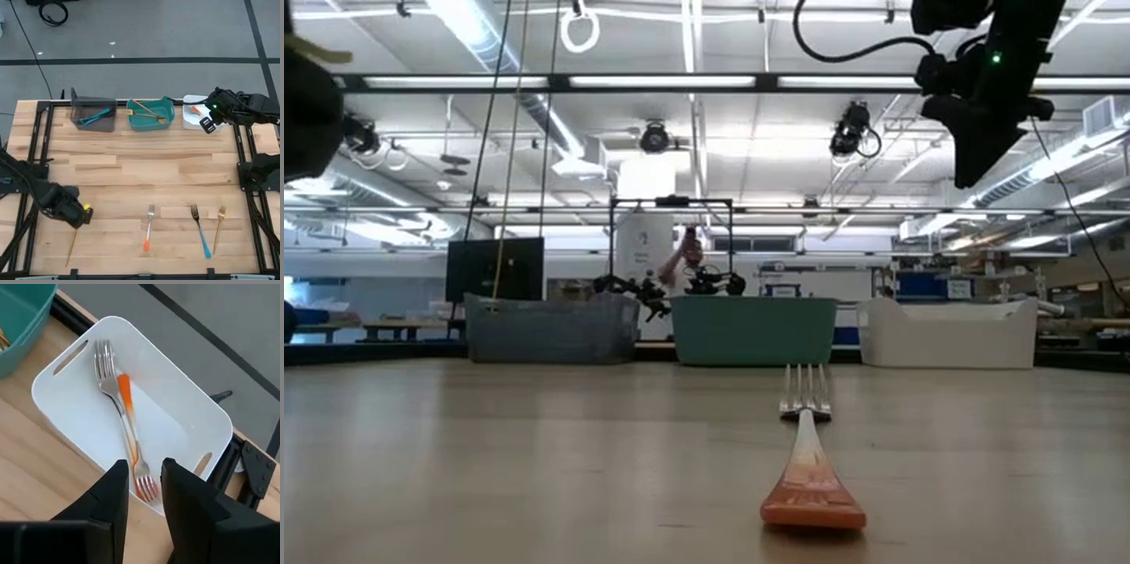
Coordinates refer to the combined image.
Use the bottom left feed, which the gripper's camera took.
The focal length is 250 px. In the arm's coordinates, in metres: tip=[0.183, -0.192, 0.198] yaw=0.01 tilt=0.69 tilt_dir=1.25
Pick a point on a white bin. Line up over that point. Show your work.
White bin: at (203, 411)
Going straight down, the gripper lands at: (87, 488)
Offset right in the picture ≈ 0.129 m
Offset up in the picture ≈ 0.089 m
Picture right, in the arm's axes = (cos(yaw), sin(yaw)) = (cos(0.01), sin(0.01)) = (1.000, 0.010)
Picture up, in the arm's axes = (-sin(yaw), cos(yaw)) = (-0.010, 1.000)
Move = offset right * picture right + offset up * picture up = 0.129 * (1.000, 0.010) + 0.089 * (-0.010, 1.000) = (0.128, 0.090) m
Goal = tip + move = (0.183, -0.192) + (0.128, 0.090) = (0.311, -0.102) m
Distance to move = sqrt(0.128^2 + 0.090^2) = 0.156 m
Lined up before moving (within 0.02 m)? 0.156 >= 0.02, so no
